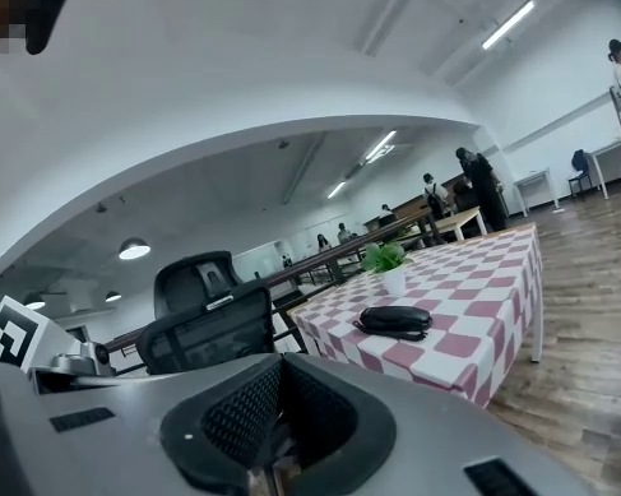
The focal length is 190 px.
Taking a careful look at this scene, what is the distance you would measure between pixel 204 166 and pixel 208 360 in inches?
147.61

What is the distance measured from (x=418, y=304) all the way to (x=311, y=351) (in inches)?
29.88

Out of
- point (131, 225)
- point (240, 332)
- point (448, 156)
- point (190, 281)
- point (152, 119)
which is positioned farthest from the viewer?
point (448, 156)

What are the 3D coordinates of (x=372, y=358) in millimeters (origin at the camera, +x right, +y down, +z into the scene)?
(156, 262, 416)

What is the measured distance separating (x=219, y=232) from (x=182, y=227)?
3.547 ft

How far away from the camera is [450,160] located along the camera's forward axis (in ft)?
12.921

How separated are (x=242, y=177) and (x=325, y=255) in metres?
3.687

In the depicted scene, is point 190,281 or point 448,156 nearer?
point 190,281

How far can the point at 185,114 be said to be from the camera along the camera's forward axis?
1215 mm

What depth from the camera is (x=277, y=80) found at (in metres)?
1.583

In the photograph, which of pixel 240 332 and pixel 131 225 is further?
pixel 131 225

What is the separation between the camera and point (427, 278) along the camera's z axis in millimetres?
727

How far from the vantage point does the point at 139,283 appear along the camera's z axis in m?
4.176

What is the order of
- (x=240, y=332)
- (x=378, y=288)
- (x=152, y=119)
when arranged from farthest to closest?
(x=152, y=119)
(x=378, y=288)
(x=240, y=332)

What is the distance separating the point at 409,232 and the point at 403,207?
2.945 meters

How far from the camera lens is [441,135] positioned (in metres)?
3.895

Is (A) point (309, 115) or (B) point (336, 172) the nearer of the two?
(A) point (309, 115)

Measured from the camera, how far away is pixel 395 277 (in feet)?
2.338

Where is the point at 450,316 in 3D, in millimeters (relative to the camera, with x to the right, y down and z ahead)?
(346, 161, 407)

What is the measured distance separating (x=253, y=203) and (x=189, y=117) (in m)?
4.398

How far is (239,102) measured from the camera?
139.8 cm

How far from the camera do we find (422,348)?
1.143 ft

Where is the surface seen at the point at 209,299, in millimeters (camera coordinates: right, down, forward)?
(-297, 151, 507)
